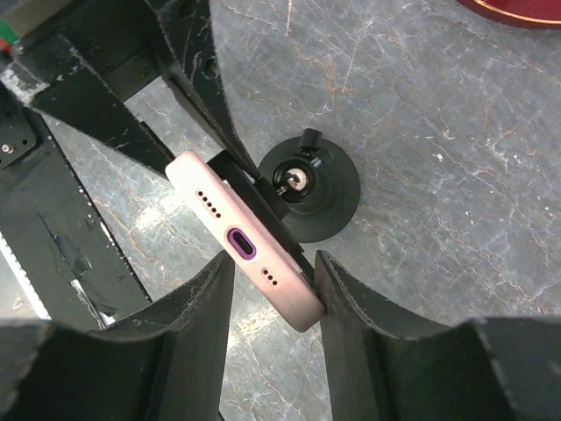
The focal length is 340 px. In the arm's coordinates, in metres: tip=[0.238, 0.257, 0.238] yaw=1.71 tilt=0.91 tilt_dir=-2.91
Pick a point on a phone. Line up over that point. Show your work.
Phone: at (224, 214)
Where the gripper would land: (274, 259)
Offset right in the image ≈ -0.011 m
Offset up in the image ≈ 0.018 m
Image right, in the arm's axes = (cos(yaw), sin(yaw)) = (cos(1.71), sin(1.71)) = (-0.139, 0.990)
Image up, in the arm's axes = (-sin(yaw), cos(yaw)) = (-0.990, -0.139)
Move = offset right · image right + offset up · image up = -0.011 · (-0.139, 0.990) + 0.018 · (-0.990, -0.139) = (-0.016, -0.013) m
New position = tip + move = (0.238, 0.257) + (-0.016, -0.013) = (0.222, 0.244) m
Distance to move = √((-0.016)² + (-0.013)²) = 0.021 m
Lined up before the move (within 0.02 m)? 0.021 ≥ 0.02, so no
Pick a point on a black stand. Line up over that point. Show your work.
Black stand: at (326, 208)
Where the gripper would land: (274, 259)
Offset right in the image ≈ 0.029 m
Offset up in the image ≈ 0.032 m
Image right, in the arm's axes = (cos(yaw), sin(yaw)) = (cos(1.71), sin(1.71)) = (-0.139, 0.990)
Image up, in the arm's axes = (-sin(yaw), cos(yaw)) = (-0.990, -0.139)
Move = offset right · image right + offset up · image up = 0.029 · (-0.139, 0.990) + 0.032 · (-0.990, -0.139) = (-0.036, 0.024) m
New position = tip + move = (0.238, 0.257) + (-0.036, 0.024) = (0.202, 0.281) m
Distance to move = √((-0.036)² + 0.024²) = 0.043 m
Lined up before the move (within 0.02 m)? 0.043 ≥ 0.02, so no
